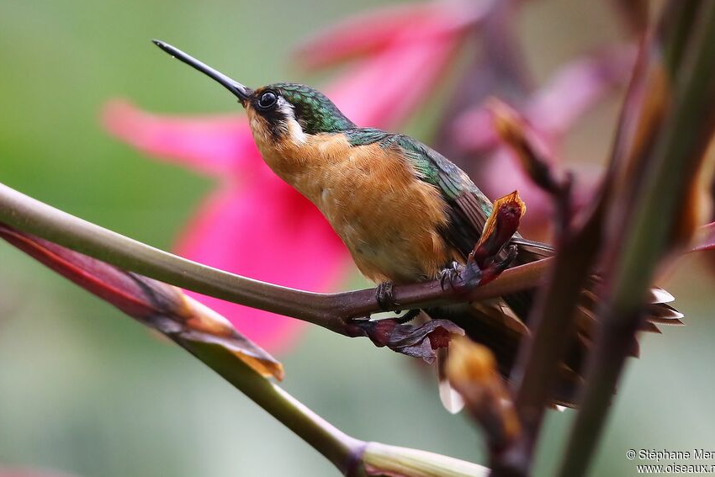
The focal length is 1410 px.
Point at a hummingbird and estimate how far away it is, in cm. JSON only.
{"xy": [403, 213], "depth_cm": 25.8}
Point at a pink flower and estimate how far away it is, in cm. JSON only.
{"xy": [263, 198], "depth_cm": 31.7}
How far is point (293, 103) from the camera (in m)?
0.275
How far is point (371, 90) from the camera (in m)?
0.336
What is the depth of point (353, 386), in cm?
42.2
